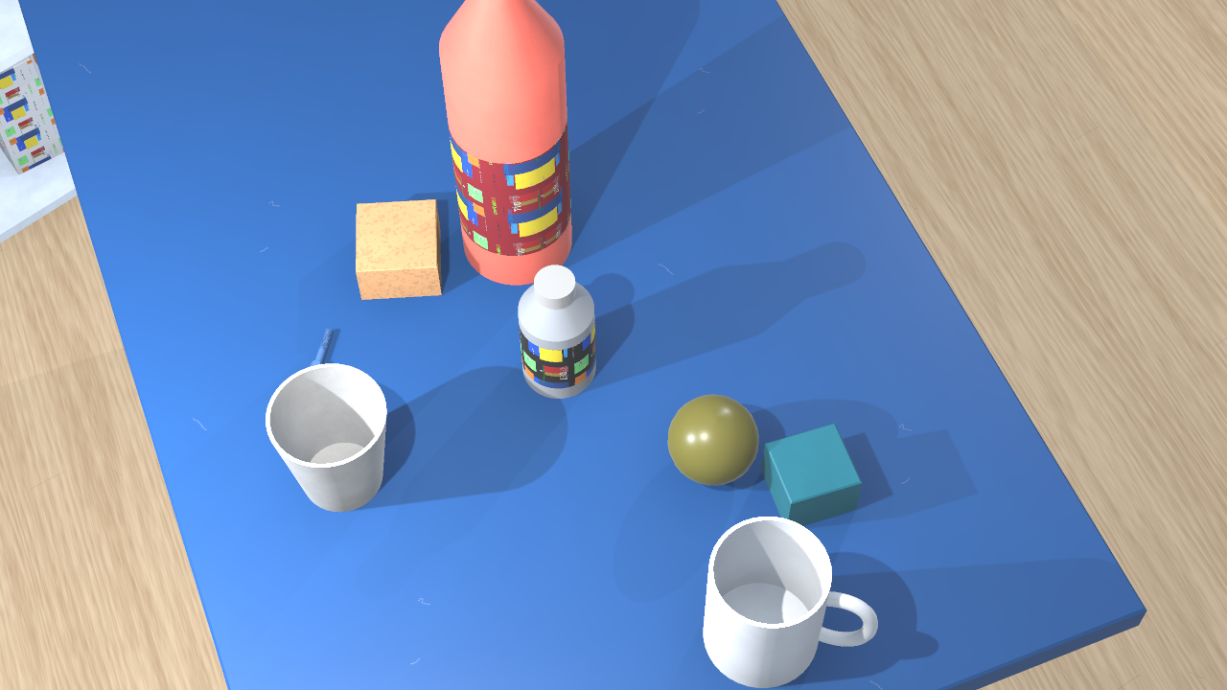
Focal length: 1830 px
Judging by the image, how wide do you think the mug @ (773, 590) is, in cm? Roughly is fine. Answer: 10 centimetres
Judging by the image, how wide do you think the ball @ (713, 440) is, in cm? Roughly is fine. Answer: 6 centimetres
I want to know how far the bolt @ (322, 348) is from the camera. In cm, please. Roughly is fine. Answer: 142 centimetres
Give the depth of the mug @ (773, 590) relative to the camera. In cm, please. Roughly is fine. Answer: 131 centimetres
